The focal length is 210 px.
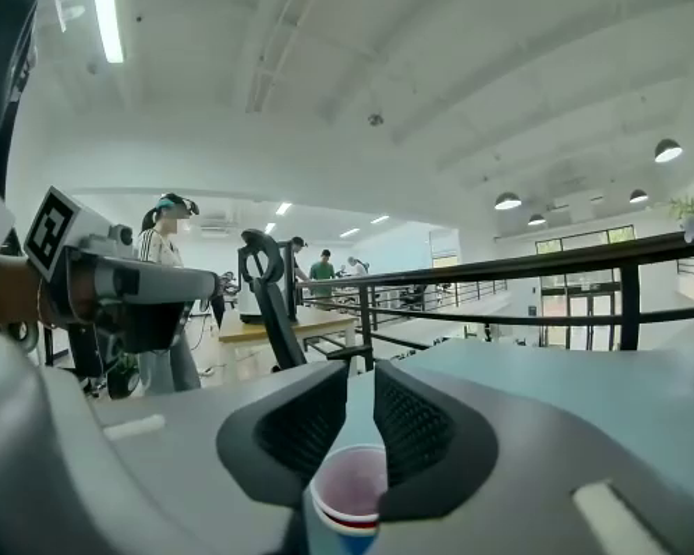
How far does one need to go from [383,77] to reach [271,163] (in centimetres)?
198.5

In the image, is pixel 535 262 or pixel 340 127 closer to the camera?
pixel 535 262

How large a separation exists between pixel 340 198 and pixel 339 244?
3.321m

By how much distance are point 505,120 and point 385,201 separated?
2.756 meters

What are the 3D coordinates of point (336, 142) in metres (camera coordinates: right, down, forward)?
(-0.198, -2.226, 3.137)

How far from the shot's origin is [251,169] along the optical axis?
103.62 inches

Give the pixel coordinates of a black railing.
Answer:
[530, 278]

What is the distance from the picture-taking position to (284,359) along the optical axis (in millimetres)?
534

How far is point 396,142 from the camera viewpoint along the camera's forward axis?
3.590 meters

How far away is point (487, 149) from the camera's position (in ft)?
11.150

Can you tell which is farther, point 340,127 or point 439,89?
point 340,127

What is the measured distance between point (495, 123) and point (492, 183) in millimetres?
2091

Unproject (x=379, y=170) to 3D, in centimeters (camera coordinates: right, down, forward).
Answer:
(60.6, -202.0, 369.6)

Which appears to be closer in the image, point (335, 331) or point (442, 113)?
point (335, 331)

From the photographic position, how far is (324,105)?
8.421ft

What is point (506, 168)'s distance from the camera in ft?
12.371

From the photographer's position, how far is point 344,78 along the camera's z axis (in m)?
2.120

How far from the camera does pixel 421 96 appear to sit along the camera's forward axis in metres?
2.436
